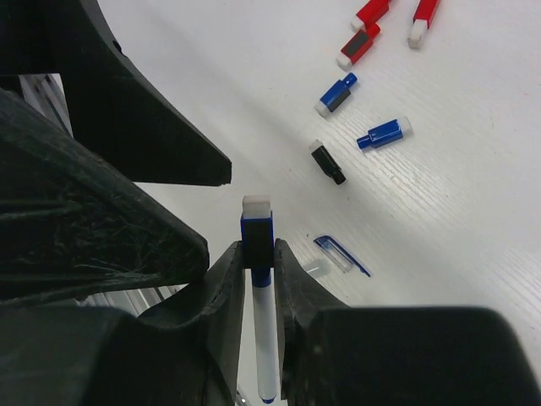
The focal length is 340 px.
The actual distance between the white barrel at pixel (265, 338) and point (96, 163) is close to five inches.
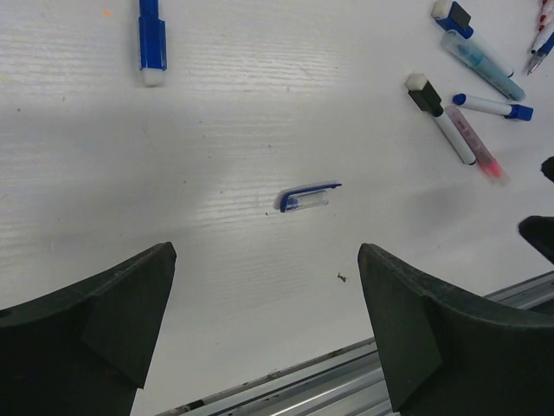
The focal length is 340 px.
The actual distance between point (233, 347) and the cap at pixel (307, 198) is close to five inches.
